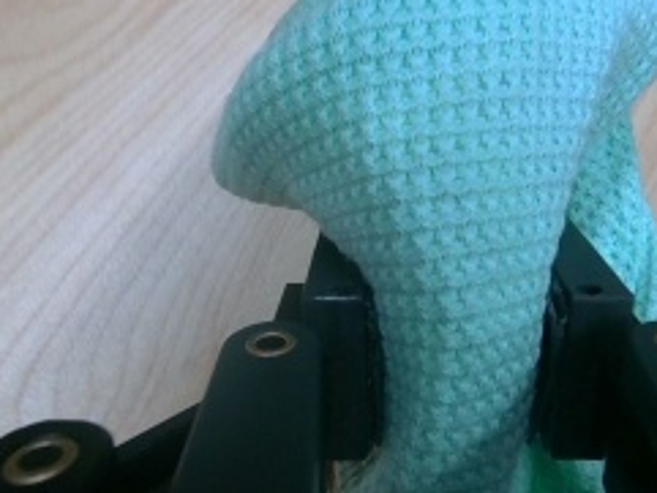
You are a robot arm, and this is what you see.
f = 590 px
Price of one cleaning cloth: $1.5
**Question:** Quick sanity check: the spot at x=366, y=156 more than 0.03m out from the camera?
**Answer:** yes

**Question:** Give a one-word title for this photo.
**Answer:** Grasp

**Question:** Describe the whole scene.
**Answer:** A black robotic gripper is holding a bunched-up, textured turquoise cloth between its jaws. Beneath it is a pale surface with a wood-grain pattern.

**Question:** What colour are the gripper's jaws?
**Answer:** Black

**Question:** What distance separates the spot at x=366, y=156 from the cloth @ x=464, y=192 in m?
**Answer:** Estimated: 0.013m.

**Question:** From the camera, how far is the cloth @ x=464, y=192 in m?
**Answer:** Estimated at 0.073m.

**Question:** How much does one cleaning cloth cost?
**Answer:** $1.5

